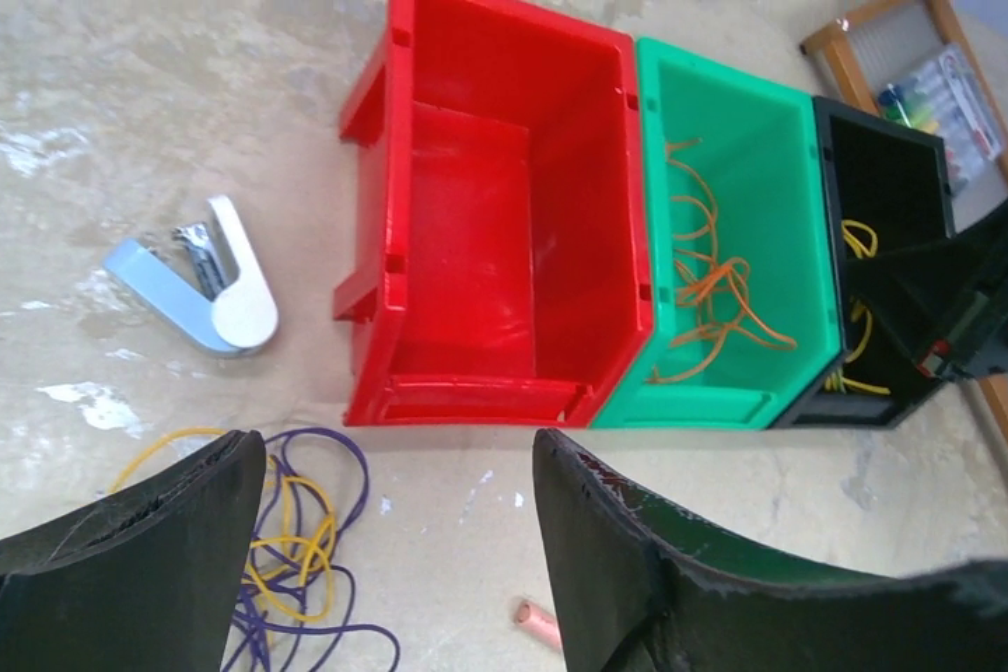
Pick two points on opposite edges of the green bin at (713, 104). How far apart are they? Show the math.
Actual size ≈ 18.3 cm
Edges: (712, 427), (754, 75)
Apparent size = √((754 − 712)² + (427 − 75)²) = 354 px
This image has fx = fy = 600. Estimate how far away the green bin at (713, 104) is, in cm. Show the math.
Depth = focal length × actual size / apparent size = 600 × 18.3 / 354 = 31.0 cm
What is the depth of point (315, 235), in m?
0.28
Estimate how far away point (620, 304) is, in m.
0.26
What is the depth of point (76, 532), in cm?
8.1
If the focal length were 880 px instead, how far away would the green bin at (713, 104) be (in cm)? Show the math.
Depth = focal length × actual size / apparent size = 880 × 18.3 / 354 = 45.5 cm
